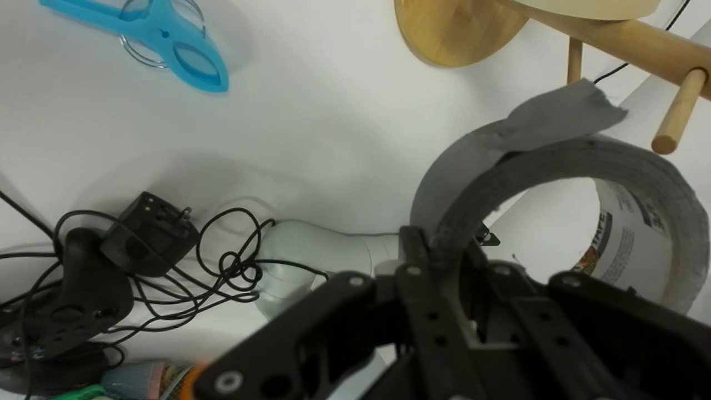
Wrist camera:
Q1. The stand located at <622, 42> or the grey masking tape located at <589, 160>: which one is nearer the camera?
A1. The grey masking tape.

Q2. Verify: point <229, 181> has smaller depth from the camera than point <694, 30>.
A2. Yes.

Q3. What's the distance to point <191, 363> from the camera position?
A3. 55.5 cm.

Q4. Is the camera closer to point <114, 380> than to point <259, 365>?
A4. No.

